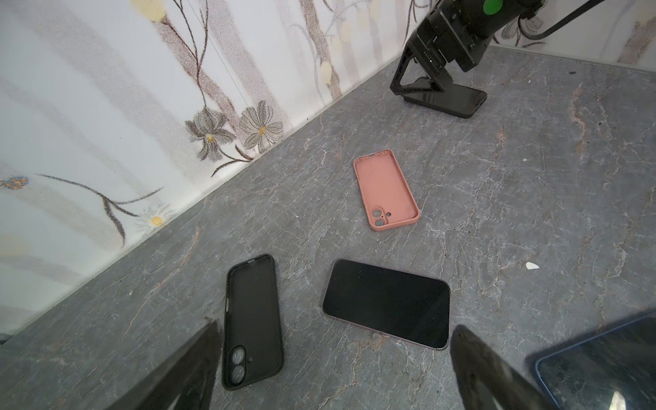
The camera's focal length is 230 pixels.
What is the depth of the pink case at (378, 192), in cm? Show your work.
Physical span ≈ 7.4 cm
Opposite edges: (362, 197), (406, 184)
Span in pixels = √((406 - 362)² + (197 - 184)²) = 46 px
Distance = focal length · physical span / span in pixels = 230 · 7.4 / 46 = 37.0 cm
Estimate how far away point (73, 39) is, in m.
0.313
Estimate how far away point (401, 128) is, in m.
0.454
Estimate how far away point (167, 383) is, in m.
0.065
